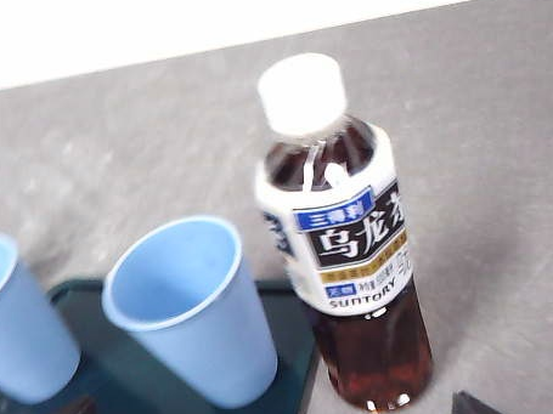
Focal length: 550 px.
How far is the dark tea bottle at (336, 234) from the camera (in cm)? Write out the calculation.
Physical span ≈ 5.8 cm
Endpoints: (277, 246), (404, 221)
Span in the image = √((404 - 277)² + (246 - 221)²) = 129 px
Depth = focal length × physical span / span in the image = 550 × 5.8 / 129 = 24.7 cm
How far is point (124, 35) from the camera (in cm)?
75.0
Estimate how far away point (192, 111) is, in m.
0.642
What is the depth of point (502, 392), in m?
0.313
